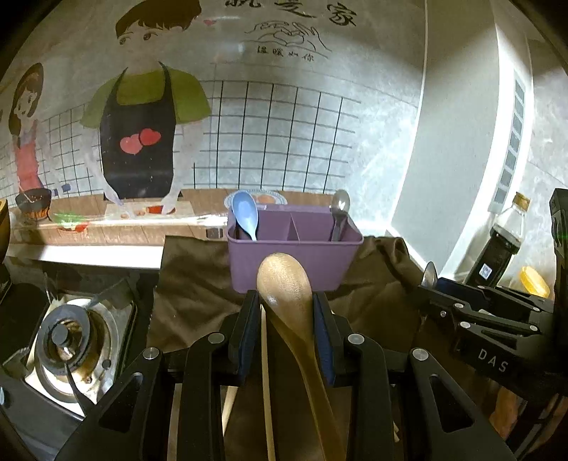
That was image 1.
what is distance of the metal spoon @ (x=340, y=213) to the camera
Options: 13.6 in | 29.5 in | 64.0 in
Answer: 13.6 in
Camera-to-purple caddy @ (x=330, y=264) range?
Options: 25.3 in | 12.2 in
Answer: 12.2 in
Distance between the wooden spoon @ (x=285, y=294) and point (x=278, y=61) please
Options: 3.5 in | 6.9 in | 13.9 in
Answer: 13.9 in
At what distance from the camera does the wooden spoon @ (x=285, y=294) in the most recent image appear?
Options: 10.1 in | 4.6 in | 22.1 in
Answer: 4.6 in
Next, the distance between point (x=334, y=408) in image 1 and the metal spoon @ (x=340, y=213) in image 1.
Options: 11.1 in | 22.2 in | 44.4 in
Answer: 11.1 in
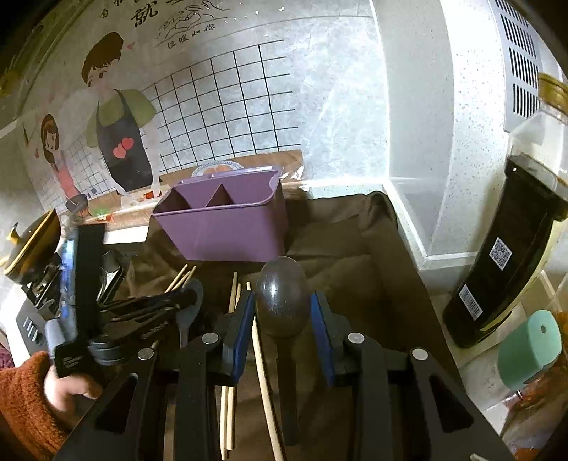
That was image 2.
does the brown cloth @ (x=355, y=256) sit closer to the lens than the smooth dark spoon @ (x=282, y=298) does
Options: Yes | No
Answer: No
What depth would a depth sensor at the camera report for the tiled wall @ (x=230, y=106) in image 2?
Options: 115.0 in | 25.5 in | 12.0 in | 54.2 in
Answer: 12.0 in
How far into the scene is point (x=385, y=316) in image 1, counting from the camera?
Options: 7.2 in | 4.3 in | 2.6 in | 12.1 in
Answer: 12.1 in
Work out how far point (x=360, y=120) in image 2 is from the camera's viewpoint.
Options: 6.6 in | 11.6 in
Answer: 11.6 in
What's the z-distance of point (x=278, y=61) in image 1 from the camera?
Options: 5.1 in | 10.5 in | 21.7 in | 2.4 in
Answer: 10.5 in
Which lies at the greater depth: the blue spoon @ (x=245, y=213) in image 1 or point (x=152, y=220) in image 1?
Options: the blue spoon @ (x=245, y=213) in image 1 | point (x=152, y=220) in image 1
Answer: point (x=152, y=220) in image 1
